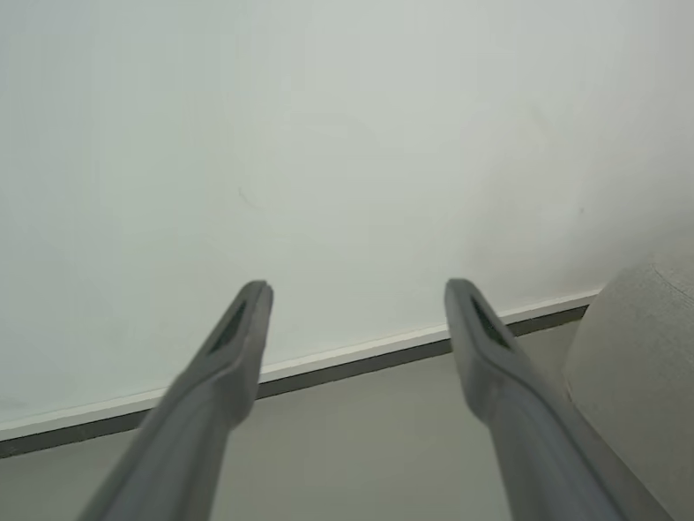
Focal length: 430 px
[INFO] farthest of pixel (74,194) and pixel (359,307): pixel (359,307)
[INFO] pixel (488,280) distance from lens: 771 mm
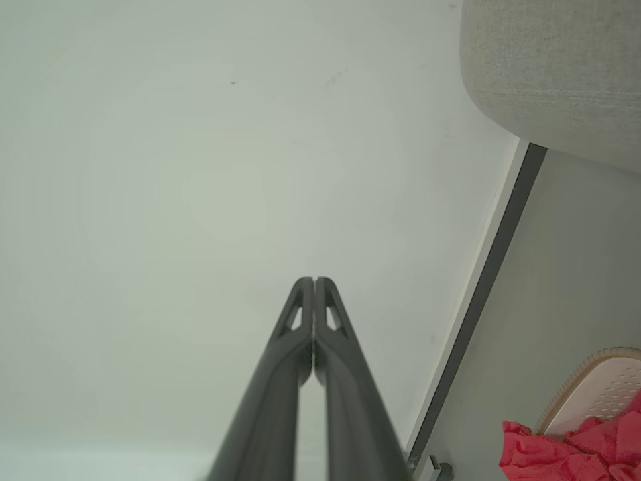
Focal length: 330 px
[INFO] farthest of pixel (35,350) and pixel (374,91): pixel (35,350)
[INFO] pixel (103,100) distance from lens: 555 mm
